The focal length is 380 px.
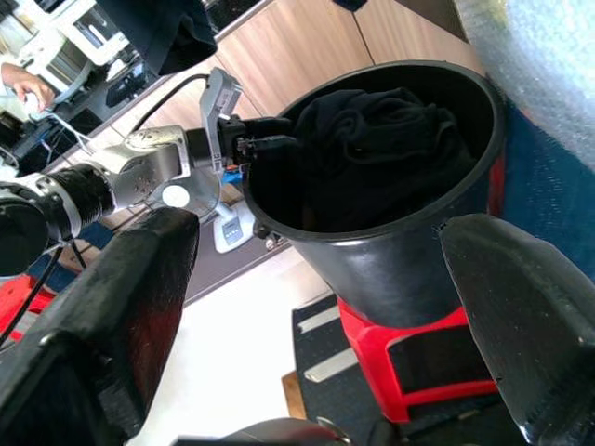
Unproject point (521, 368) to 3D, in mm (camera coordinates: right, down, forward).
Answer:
(43, 28, 70)

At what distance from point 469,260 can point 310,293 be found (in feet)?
3.432

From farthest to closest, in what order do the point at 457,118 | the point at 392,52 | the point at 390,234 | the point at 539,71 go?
the point at 392,52
the point at 457,118
the point at 390,234
the point at 539,71

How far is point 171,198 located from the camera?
4.013 feet

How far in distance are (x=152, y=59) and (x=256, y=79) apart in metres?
0.802

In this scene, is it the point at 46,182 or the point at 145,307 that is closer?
the point at 145,307

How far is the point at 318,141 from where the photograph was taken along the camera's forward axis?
456mm

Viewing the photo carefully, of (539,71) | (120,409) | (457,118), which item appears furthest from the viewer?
(457,118)

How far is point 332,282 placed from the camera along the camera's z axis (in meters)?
0.464

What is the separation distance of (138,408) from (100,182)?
310 mm

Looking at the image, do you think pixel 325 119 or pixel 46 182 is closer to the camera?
pixel 46 182

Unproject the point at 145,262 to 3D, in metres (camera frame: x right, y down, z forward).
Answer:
(-0.027, 0.008, 0.067)

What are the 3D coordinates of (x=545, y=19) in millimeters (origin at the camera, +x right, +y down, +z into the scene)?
(140, -111, 205)

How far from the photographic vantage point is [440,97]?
0.450 meters

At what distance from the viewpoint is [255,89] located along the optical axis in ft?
4.154

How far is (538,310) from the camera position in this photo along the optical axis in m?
0.063

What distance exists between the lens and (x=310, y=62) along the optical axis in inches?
47.69

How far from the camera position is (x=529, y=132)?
31.4cm

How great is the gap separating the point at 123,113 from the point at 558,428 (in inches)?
57.45

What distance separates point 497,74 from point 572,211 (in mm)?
131

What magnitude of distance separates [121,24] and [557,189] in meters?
0.508

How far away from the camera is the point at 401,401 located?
718 millimetres
